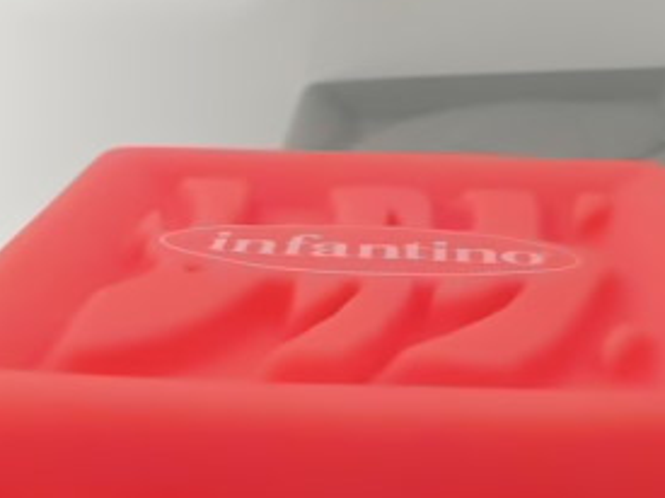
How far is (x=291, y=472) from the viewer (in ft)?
0.24

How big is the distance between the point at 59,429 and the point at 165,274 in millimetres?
20

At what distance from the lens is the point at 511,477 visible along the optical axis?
0.234 ft

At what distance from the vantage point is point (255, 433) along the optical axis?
7.2 cm

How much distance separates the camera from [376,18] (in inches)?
6.42

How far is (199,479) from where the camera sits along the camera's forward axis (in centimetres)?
7.2

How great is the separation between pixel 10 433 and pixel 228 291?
2.0cm

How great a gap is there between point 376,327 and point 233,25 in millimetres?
90

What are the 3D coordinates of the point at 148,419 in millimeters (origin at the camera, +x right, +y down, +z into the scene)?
(-11, 10, 72)

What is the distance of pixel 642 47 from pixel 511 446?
0.340 feet

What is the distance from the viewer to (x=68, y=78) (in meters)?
0.17

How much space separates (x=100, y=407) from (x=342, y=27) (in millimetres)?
100

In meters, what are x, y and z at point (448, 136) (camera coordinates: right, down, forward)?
(0.014, -0.014, 0.146)

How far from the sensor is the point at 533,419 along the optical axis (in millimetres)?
71

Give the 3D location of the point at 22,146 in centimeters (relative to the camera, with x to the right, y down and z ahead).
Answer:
(-4.3, -1.4, 17.2)

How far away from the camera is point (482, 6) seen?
0.16 meters

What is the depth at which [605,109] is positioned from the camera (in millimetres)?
152

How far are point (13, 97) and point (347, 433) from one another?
0.11m
